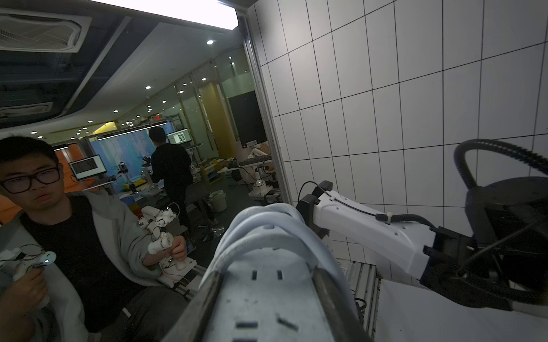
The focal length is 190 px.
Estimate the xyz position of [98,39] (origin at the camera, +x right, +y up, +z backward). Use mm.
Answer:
(-2018, 1475, -2295)

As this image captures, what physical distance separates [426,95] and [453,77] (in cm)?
5.3

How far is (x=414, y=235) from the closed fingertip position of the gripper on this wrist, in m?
0.308

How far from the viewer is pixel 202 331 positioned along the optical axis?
64 millimetres

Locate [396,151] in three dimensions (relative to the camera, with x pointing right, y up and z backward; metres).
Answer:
(0.368, 0.051, -0.541)

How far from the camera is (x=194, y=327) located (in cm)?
6.5

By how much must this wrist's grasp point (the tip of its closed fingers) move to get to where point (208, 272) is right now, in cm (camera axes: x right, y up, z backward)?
(-3.0, 0.2, -0.2)

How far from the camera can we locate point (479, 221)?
234 millimetres

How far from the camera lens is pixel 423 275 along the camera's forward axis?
0.283 meters

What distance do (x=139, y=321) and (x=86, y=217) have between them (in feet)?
1.450

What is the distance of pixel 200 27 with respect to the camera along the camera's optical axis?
0.477 meters

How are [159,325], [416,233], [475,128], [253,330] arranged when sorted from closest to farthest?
[253,330]
[416,233]
[475,128]
[159,325]

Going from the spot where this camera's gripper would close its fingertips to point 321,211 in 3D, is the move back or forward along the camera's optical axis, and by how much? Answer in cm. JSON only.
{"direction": "forward", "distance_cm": 28.9}

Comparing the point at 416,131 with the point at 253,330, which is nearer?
the point at 253,330

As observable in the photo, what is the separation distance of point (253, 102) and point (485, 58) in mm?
680

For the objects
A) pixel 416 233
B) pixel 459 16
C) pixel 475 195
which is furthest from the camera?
pixel 459 16

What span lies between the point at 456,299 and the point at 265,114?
2.034 ft

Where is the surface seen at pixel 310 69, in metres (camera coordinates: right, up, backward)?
(0.135, 0.286, -0.580)

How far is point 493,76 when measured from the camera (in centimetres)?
39.9

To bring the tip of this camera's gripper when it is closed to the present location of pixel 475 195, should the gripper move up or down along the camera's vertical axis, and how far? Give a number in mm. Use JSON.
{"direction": "up", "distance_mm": 22}

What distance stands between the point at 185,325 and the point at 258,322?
25mm

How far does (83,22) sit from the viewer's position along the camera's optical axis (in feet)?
6.012

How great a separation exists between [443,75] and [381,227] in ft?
1.243

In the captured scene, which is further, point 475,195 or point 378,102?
point 378,102

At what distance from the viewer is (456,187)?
497 millimetres

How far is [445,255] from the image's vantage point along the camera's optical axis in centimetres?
26.2
